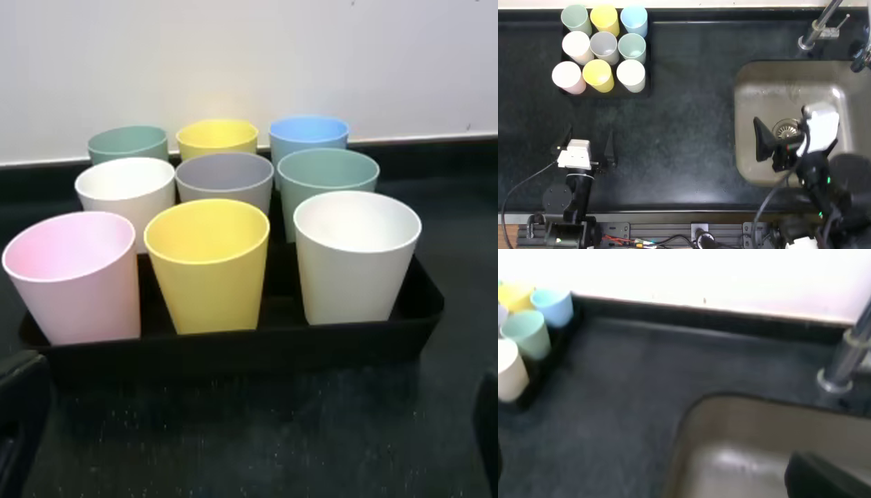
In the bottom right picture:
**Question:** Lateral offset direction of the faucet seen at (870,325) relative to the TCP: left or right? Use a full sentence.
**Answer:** With respect to the fingers, the faucet seen at (870,325) is located on the right.

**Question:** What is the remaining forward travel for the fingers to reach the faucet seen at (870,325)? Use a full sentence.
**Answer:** The fingertips would draw level with the faucet seen at (870,325) after a forward move of 28.0cm.

